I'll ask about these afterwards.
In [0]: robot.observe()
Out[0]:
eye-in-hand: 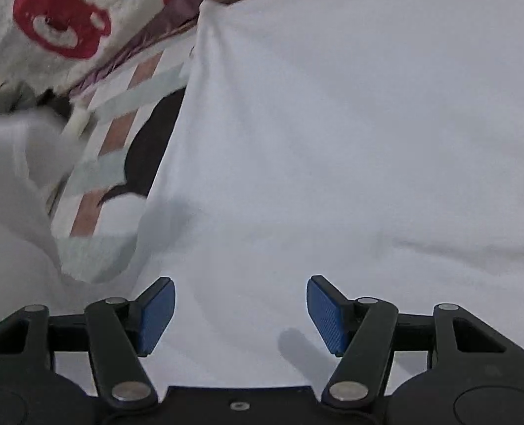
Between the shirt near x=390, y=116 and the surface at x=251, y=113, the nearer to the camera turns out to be the shirt near x=390, y=116.
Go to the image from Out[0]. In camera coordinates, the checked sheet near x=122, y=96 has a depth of 0.578 m.
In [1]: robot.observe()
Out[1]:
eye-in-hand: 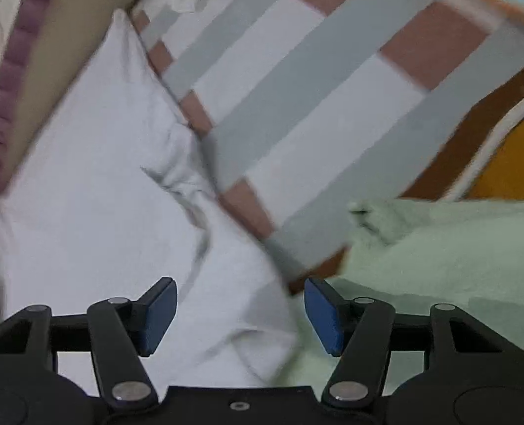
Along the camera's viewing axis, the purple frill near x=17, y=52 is 0.479 m out.
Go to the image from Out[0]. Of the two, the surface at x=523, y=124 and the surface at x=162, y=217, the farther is the surface at x=162, y=217.
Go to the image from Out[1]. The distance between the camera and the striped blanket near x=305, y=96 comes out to 0.268 m.
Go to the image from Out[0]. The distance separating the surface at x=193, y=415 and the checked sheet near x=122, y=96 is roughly 0.618 m.
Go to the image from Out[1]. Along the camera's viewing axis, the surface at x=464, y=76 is 0.198 m out.
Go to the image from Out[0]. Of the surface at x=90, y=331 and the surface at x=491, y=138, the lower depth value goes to the surface at x=90, y=331.
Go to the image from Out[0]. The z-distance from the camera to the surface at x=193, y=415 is 0.051 m.
